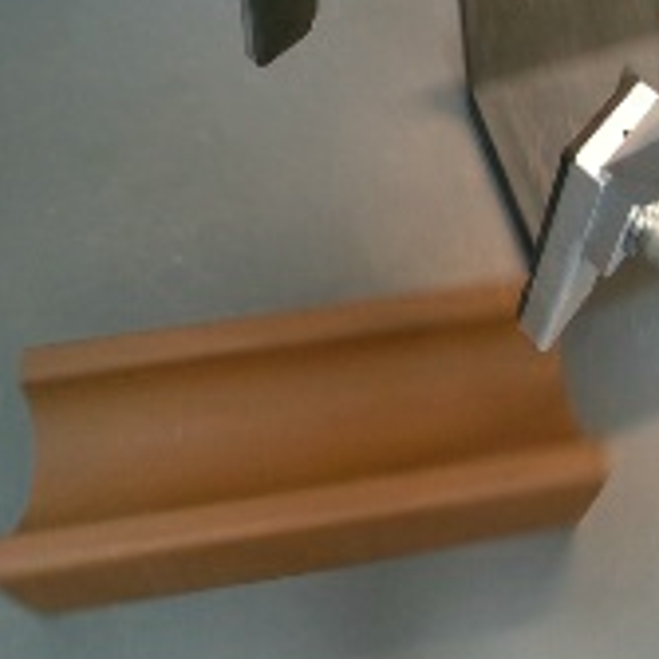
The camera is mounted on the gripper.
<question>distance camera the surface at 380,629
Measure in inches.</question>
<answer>Somewhere near 6.6 in.</answer>
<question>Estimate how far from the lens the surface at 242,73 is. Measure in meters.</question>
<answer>About 0.252 m from the camera.</answer>
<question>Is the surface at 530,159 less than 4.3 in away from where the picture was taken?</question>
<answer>no</answer>
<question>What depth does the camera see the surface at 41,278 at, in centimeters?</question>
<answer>21.6 cm.</answer>
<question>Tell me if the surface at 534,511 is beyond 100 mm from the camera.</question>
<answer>yes</answer>
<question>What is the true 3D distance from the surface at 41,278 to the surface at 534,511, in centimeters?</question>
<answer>~16.9 cm</answer>
